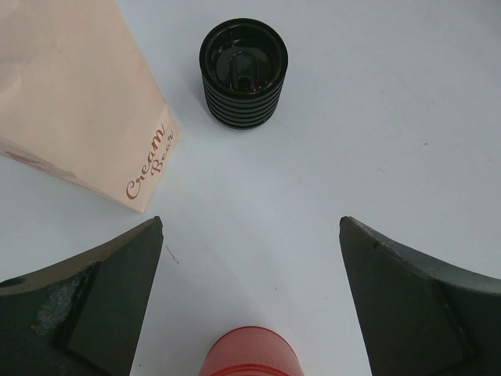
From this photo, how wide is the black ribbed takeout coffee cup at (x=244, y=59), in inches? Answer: 3.3
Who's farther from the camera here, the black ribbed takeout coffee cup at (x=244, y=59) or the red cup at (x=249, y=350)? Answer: black ribbed takeout coffee cup
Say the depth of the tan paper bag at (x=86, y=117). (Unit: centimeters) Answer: 21.0
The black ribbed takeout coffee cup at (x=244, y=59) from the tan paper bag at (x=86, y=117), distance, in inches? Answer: 7.2
